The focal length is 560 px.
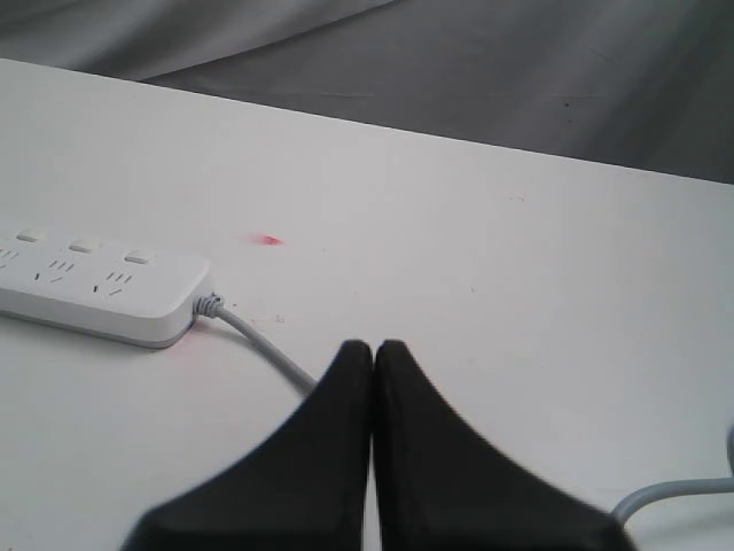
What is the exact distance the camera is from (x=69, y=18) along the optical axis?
4.130ft

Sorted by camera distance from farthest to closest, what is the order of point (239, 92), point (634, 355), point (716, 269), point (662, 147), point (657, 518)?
point (239, 92) > point (662, 147) > point (716, 269) > point (634, 355) > point (657, 518)

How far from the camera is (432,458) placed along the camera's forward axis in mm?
72

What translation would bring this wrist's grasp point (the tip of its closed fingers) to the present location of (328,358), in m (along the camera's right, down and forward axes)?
(-0.026, 0.036, 0.249)

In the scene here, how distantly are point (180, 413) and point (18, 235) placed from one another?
194 millimetres

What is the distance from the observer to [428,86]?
1.193 meters

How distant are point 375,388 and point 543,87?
1159 mm

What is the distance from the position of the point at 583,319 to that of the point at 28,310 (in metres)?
0.386

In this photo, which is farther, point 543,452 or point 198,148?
point 198,148

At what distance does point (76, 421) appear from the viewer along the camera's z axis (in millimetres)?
317

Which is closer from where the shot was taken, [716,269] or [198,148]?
[716,269]

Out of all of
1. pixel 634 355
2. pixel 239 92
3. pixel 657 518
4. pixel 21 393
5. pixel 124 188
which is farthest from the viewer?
pixel 239 92

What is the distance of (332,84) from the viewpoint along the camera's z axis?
123.3 cm

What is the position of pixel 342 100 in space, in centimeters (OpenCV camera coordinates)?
(-5.3, -33.4, 124.8)

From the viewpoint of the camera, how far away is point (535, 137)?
119.8 cm

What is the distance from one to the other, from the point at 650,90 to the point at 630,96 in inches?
1.45

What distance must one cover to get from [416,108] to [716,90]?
56.6 cm

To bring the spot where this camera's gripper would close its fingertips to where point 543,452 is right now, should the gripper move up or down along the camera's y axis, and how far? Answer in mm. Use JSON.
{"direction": "down", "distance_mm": 81}

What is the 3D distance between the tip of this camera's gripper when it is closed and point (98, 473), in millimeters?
235

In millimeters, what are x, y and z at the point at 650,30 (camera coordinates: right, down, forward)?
(521, -406, 1045)

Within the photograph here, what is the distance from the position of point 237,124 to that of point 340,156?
0.467 ft

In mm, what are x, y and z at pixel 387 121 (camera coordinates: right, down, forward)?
(46, -290, 1253)

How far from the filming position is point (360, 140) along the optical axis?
66.2cm

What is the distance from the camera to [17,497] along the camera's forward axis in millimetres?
279

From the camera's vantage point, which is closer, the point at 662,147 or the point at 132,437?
the point at 132,437

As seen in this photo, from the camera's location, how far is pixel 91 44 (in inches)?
50.59

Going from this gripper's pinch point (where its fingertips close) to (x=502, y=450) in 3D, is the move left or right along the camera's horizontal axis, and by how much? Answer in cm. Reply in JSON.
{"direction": "right", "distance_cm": 7.7}
